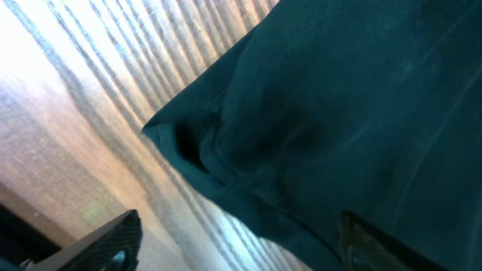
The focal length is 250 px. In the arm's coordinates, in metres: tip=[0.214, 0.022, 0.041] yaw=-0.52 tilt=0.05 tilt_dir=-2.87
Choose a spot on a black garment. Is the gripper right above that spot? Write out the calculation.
Black garment: at (324, 125)
Where the gripper would land: (242, 154)
Error right in the picture: about 0.044 m
Error up in the picture: about 0.018 m
Picture right, in the arm's axes = (cos(yaw), sin(yaw)) = (cos(-0.52), sin(-0.52)) = (0.868, -0.497)
Picture up, in the arm's axes = (-sin(yaw), cos(yaw)) = (0.497, 0.868)
Move = error right * picture right + error up * picture up = 0.044 * (0.868, -0.497) + 0.018 * (0.497, 0.868) = (0.047, -0.006) m
New position = tip + move = (0.214, 0.022) + (0.047, -0.006) = (0.261, 0.016) m
Distance to move = sqrt(0.047^2 + (-0.006)^2) = 0.047 m
Lined up (within 0.02 m)? 0.047 >= 0.02, so no
